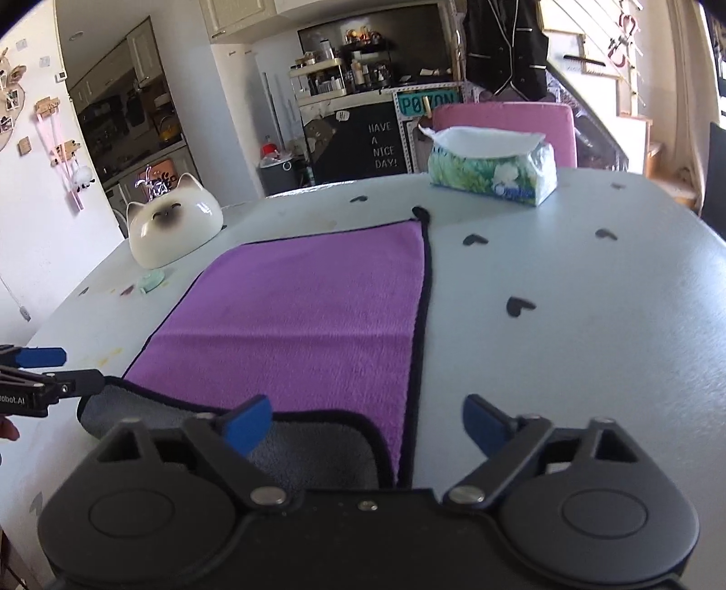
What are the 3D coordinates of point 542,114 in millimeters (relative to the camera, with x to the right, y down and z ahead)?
(852, -995, 1300)

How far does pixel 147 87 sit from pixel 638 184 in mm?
2859

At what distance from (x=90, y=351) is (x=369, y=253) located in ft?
1.30

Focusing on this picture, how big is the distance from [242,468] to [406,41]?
2.43 m

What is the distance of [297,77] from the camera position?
5.684ft

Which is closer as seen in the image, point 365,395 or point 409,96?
point 365,395

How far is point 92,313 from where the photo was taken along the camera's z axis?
428 mm

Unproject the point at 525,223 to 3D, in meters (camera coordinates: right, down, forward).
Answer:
(0.179, -0.105, 0.352)

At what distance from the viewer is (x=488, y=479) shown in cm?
6.1

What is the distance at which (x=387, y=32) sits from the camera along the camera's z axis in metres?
1.63

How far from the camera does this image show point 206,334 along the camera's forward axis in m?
0.30

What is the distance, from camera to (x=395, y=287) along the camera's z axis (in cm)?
29.8

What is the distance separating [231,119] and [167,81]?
0.64 metres

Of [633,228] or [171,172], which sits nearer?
[633,228]

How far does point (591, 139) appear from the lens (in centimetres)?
147.7

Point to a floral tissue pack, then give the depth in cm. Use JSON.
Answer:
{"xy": [494, 165], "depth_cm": 37.9}

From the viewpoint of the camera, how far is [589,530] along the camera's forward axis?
0.131 ft

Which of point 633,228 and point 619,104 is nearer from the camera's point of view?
point 633,228
